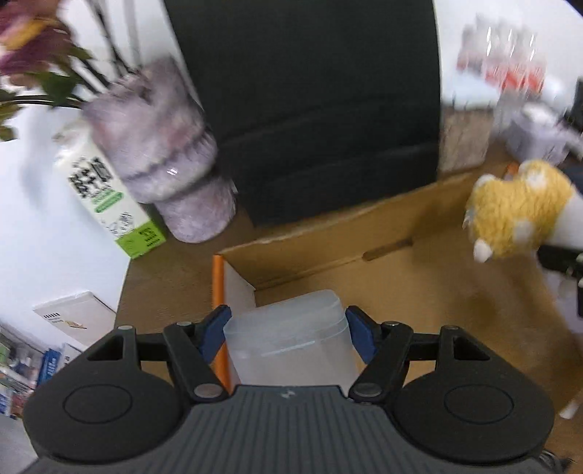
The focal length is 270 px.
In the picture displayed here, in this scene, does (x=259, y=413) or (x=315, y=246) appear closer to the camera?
(x=259, y=413)

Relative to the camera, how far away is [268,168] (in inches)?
11.71

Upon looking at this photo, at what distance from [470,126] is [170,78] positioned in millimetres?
362

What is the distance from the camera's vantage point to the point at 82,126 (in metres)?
0.24

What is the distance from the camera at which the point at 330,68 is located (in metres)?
0.22

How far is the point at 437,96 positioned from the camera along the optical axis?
0.773 feet

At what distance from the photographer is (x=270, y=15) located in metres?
0.18

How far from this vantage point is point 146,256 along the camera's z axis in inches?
15.14

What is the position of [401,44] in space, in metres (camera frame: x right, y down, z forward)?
(0.110, -0.195, 0.196)

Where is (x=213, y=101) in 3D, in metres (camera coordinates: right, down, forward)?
(-0.074, -0.140, 0.233)

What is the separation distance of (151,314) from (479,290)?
1.240 ft

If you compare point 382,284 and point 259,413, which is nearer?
point 259,413

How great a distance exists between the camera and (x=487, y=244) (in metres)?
0.14

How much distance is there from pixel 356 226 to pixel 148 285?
0.936 ft

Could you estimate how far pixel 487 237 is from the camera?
142 mm

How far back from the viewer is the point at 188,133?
264mm

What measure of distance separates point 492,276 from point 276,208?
265mm

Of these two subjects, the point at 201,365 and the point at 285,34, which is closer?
the point at 201,365

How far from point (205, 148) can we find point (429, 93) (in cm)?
26.0

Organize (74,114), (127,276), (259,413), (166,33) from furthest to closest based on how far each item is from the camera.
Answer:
(127,276)
(74,114)
(166,33)
(259,413)

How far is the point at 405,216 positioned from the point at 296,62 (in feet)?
0.60

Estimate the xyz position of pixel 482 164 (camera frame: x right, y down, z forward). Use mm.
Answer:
(296, -122, 325)

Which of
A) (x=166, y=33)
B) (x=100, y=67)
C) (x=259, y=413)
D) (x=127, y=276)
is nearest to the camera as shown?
(x=259, y=413)
